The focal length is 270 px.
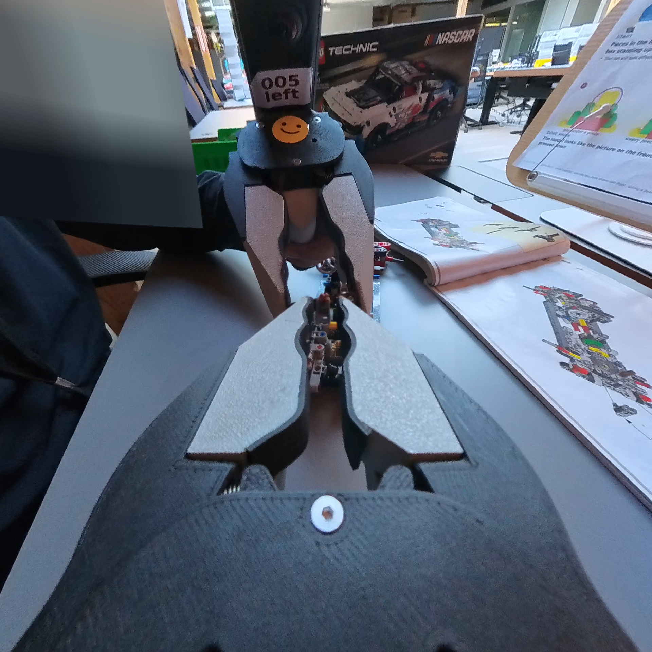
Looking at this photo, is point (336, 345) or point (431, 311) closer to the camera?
point (336, 345)

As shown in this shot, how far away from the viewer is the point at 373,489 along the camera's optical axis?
16.1 cm

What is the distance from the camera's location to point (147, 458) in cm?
6.2

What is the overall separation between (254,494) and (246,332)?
0.249m

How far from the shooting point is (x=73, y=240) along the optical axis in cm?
63.5

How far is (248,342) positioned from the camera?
0.327ft

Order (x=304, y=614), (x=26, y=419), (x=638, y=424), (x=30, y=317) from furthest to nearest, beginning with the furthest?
1. (x=30, y=317)
2. (x=26, y=419)
3. (x=638, y=424)
4. (x=304, y=614)

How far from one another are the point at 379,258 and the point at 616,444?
26.5 cm

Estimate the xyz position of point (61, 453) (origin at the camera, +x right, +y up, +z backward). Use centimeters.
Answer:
(-22.3, -10.8, -23.1)

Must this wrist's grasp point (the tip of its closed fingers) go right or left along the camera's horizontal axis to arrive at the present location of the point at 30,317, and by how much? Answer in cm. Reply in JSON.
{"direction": "left", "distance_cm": 26.7}

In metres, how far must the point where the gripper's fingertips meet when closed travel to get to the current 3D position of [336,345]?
0.061

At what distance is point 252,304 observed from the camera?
1.070 feet

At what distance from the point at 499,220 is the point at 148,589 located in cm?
51.5

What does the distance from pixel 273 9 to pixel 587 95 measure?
1.446ft

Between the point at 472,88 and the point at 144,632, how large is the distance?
20.309ft

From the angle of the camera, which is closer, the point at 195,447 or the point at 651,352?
the point at 195,447

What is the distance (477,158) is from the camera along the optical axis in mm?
3381

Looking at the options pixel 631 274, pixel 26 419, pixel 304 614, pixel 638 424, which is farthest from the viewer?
pixel 631 274

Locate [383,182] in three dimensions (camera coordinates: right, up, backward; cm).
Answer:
(13.6, 33.8, -64.2)

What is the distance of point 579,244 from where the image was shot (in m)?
0.384

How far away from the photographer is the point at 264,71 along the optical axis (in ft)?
0.531

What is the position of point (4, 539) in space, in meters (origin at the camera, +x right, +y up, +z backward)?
(-0.238, -0.158, -0.203)

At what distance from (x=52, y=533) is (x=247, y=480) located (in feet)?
0.681

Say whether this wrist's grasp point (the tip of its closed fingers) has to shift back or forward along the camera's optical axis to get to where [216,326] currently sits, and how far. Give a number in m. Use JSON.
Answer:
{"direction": "forward", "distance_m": 0.148}

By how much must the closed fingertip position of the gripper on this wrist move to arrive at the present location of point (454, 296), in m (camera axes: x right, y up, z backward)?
(0.145, 0.018, -0.153)

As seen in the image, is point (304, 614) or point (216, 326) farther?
point (216, 326)

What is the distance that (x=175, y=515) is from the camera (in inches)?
2.07
